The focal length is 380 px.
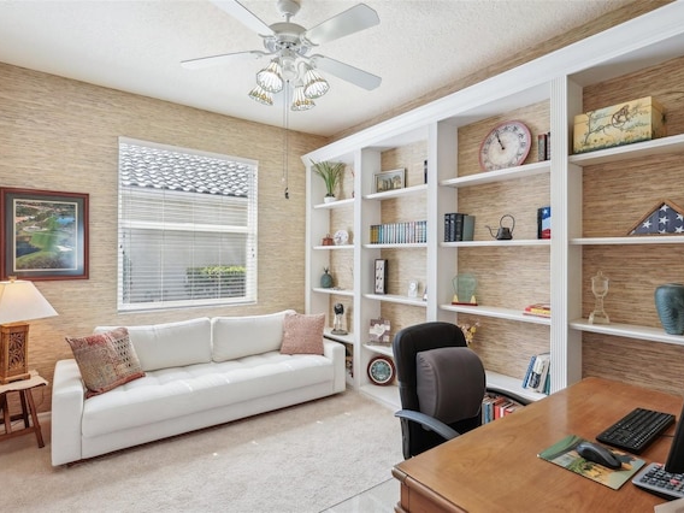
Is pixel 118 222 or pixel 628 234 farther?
pixel 118 222

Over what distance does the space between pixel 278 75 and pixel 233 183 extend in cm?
209

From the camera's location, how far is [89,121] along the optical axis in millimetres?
3370

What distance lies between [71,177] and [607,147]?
4.03 meters

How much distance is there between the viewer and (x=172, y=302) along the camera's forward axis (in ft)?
12.6

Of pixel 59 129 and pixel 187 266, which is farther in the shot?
pixel 187 266

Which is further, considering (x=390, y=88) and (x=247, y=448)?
(x=390, y=88)

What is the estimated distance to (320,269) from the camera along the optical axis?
4712mm

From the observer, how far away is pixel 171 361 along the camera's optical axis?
3357mm

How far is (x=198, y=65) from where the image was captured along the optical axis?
2.28 m

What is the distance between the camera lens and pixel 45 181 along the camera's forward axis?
3.19m

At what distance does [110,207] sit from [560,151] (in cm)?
366

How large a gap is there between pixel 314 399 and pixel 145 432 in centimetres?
145

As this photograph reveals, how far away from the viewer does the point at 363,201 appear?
3.96 metres

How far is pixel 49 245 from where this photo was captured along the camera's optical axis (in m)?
3.21

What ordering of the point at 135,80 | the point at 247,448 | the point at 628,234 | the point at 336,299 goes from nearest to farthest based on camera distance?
the point at 628,234, the point at 247,448, the point at 135,80, the point at 336,299

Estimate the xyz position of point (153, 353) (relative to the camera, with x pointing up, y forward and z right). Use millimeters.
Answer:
(-831, 3275, -1617)

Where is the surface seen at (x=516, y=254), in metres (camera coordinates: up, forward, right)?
(0.01, 2.92, 1.34)

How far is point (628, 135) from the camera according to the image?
211 cm

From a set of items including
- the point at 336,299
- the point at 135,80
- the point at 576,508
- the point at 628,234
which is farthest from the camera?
the point at 336,299

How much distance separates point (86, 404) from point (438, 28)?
11.3 feet

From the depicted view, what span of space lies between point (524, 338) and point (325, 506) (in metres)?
1.81

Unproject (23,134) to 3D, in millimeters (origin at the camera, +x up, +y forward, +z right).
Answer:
(993, 3100, -2585)
